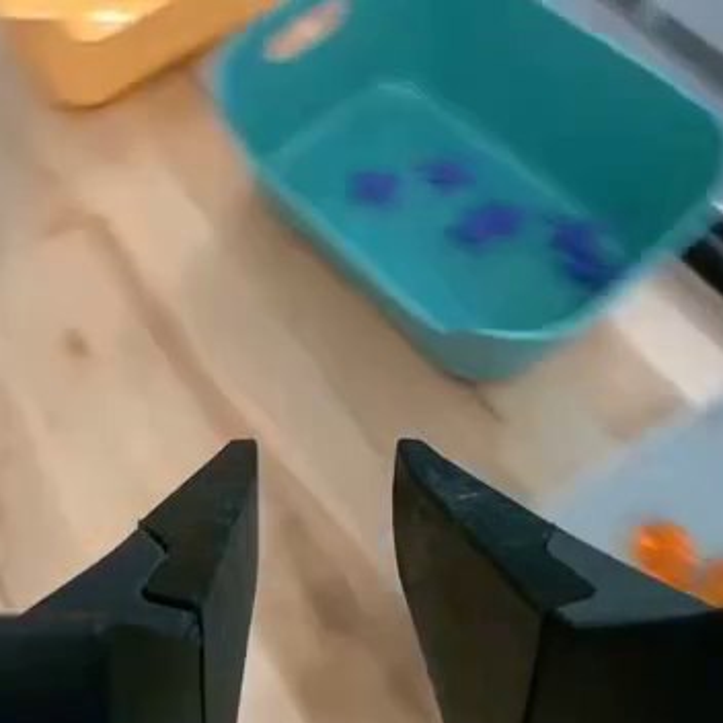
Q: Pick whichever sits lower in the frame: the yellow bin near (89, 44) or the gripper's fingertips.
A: In the frame, the gripper's fingertips appear lower than the yellow bin near (89, 44).
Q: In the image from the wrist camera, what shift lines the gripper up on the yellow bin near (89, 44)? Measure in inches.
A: Shift it 4.3 inches left and 3.6 inches up.
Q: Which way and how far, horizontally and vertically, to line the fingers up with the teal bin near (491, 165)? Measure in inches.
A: Shift 4.2 inches right and 1.2 inches up.
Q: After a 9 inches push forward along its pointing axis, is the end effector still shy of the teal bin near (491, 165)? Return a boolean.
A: true
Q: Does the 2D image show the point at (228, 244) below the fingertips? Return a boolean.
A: False.
